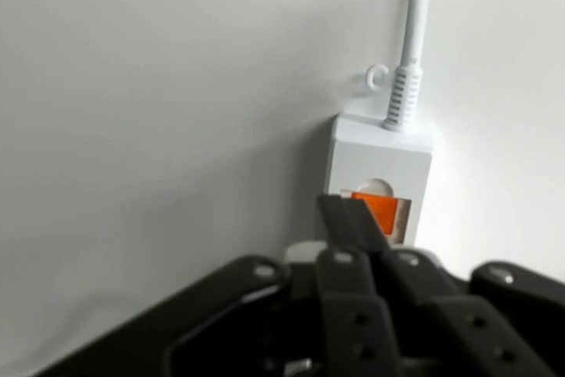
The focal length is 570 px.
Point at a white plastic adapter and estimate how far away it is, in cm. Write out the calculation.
Position in the image: (378, 156)
Edge pixels: (327, 171), (426, 187)
Size in pixels = sqrt((426 - 327)**2 + (187 - 171)**2) = 100 px
Physical size ~ 4.8 cm
Distance = focal length * physical size / size in pixels = 570 * 4.8 / 100 = 27.4 cm
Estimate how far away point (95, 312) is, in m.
0.403
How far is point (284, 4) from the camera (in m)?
0.291
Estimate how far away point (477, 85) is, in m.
0.283
